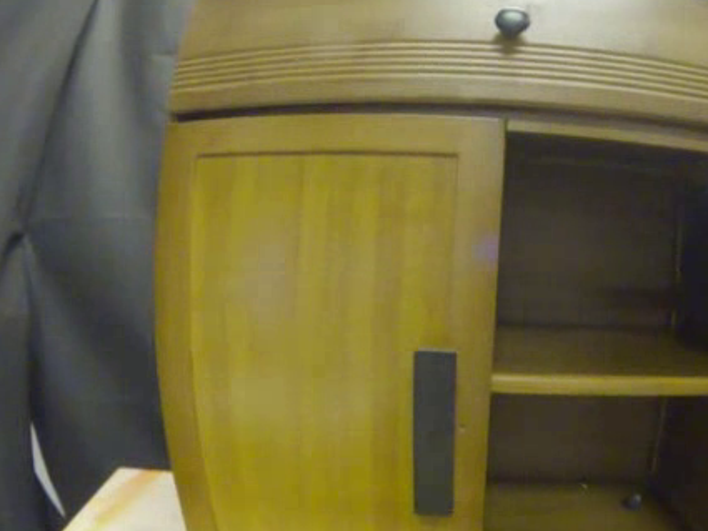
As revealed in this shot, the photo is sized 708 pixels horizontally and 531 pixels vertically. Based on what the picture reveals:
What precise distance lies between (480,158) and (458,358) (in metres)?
0.177

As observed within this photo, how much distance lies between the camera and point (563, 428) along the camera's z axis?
0.745m

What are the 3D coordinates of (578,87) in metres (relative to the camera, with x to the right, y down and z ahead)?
(0.166, -0.164, 0.369)

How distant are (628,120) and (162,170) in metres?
0.392

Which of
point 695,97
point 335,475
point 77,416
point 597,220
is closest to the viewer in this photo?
point 695,97

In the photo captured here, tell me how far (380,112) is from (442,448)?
302 mm

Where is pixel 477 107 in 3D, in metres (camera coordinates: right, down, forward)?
(0.090, -0.143, 0.393)

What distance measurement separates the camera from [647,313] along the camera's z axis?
694 mm

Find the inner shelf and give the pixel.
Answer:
(635, 365)

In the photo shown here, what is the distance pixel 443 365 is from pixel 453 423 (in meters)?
0.053

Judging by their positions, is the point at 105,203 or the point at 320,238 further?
the point at 105,203

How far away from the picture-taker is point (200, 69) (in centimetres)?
44.1

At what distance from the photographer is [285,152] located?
0.421 meters

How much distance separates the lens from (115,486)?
70.4 centimetres

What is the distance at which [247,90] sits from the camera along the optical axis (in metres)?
0.428

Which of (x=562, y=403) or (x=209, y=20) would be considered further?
(x=562, y=403)

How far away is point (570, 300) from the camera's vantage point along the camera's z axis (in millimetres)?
718

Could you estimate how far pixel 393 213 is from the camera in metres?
0.407
